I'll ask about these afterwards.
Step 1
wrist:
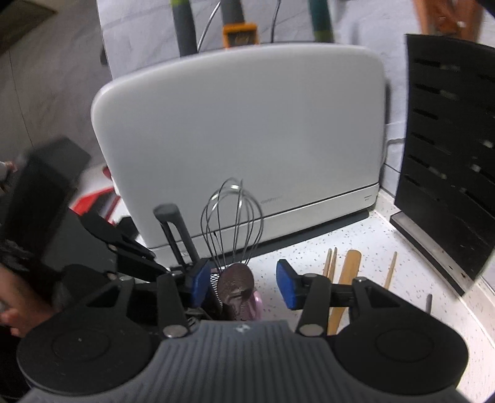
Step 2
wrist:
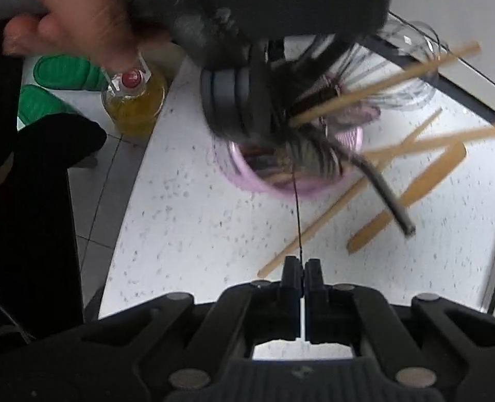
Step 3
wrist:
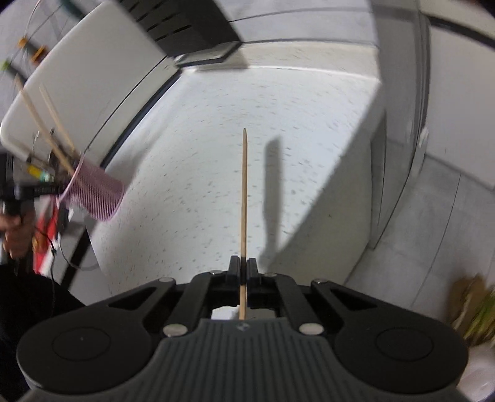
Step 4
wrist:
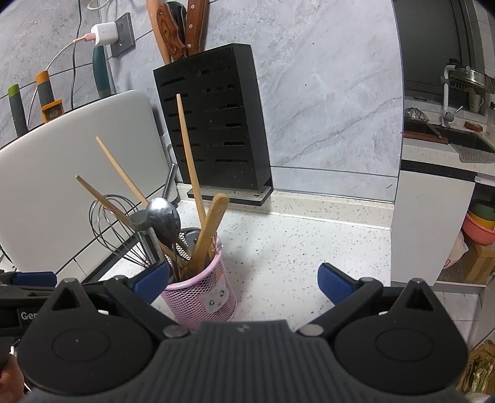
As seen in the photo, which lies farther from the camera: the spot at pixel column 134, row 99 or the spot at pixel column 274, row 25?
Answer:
The spot at pixel column 134, row 99 is further away.
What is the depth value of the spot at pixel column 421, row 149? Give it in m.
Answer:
0.623m.
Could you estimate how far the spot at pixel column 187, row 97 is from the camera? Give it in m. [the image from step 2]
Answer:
It's 0.324m away.
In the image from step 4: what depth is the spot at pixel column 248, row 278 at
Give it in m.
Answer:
Estimated at 0.316m.
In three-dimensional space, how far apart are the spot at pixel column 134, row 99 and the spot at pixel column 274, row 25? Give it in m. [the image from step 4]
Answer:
0.287m or so.
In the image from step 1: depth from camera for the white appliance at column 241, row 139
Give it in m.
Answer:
Around 0.249m.
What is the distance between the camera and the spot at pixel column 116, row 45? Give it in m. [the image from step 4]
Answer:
Around 0.367m.
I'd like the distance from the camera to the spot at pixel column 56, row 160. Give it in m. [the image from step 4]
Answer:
Depth: 0.262m.
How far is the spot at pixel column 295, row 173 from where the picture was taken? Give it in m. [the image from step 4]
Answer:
About 0.386m.
